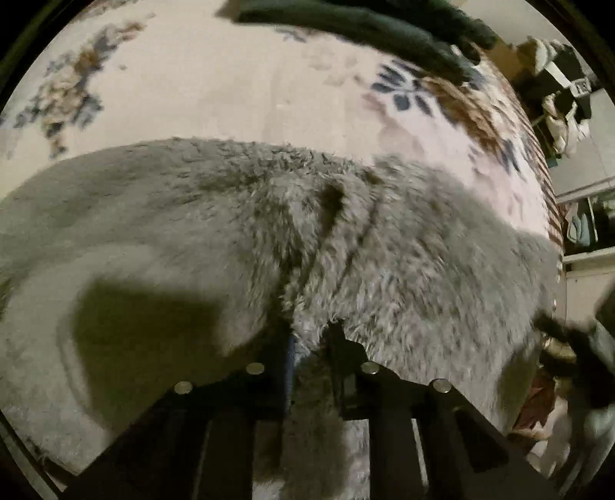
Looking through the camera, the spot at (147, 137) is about 0.133 m away.
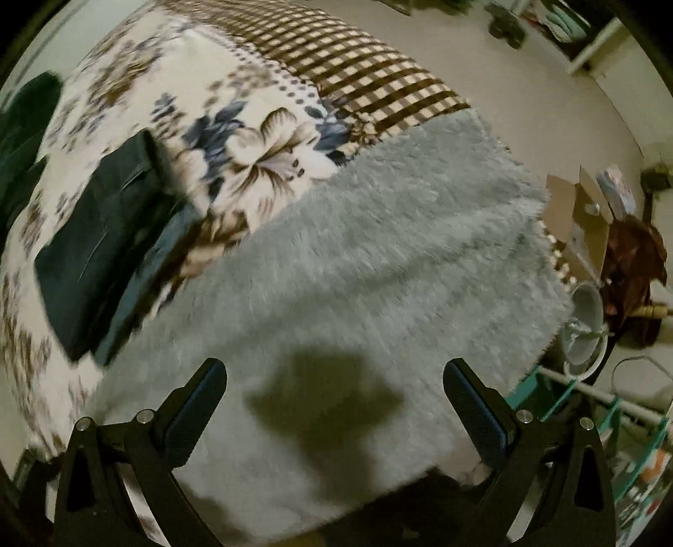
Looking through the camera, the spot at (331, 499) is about 0.275 m away.
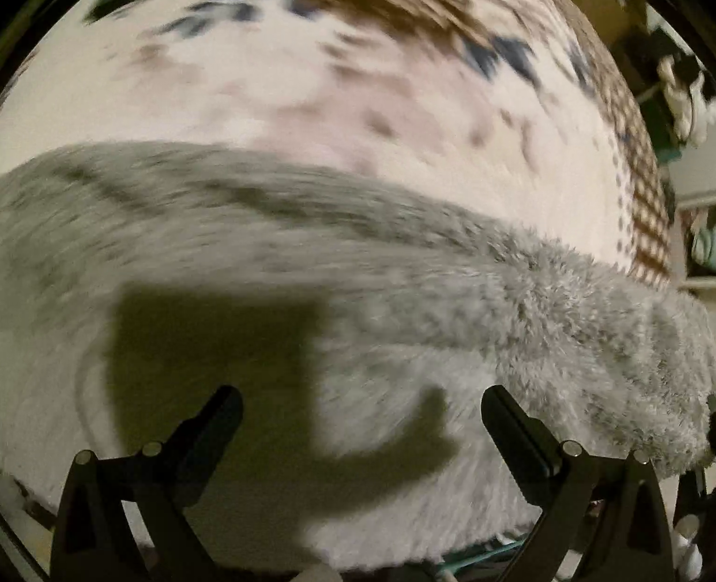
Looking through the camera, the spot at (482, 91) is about 0.163 m away.
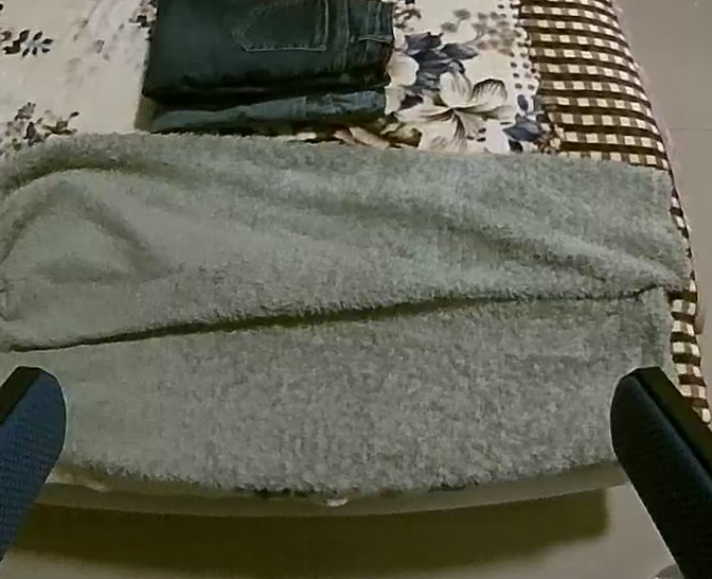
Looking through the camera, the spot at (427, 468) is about 0.739 m away.
